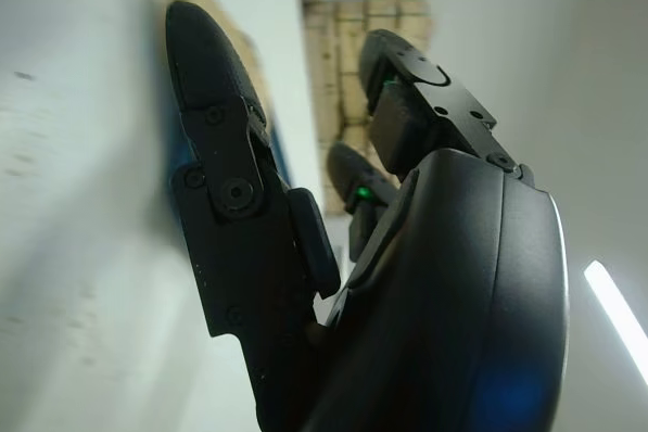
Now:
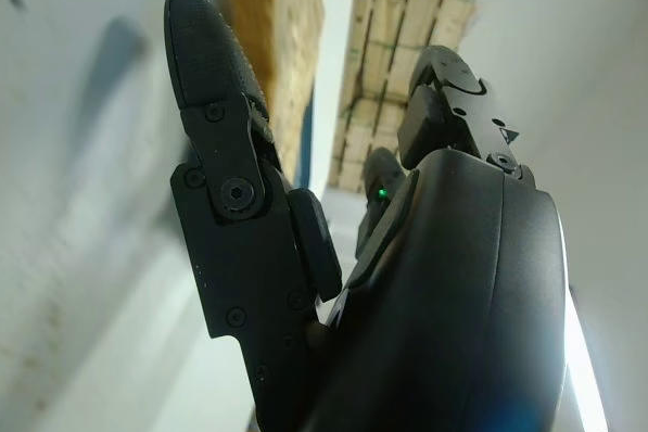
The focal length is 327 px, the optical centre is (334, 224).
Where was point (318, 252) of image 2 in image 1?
on the gripper
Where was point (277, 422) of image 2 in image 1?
on the gripper
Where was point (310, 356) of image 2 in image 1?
on the gripper
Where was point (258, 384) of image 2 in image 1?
on the gripper
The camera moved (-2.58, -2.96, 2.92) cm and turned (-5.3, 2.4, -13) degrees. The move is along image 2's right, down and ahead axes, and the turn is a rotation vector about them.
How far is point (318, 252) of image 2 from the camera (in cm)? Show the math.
Match in image 1: it moves with the camera, so can't triangulate
Depth by eye ≈ 8.1 cm
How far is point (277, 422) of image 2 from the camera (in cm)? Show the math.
Match in image 1: it moves with the camera, so can't triangulate
Depth by eye ≈ 7.3 cm
